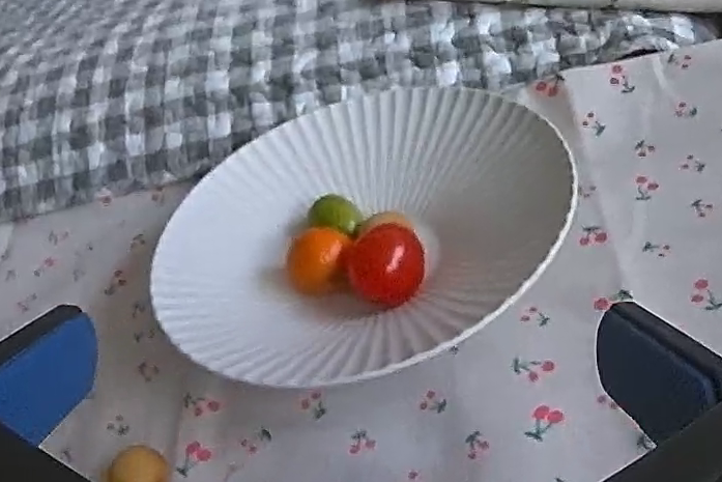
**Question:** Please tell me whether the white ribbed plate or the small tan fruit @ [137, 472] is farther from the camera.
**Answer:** the white ribbed plate

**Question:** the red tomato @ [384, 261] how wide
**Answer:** 3.6 cm

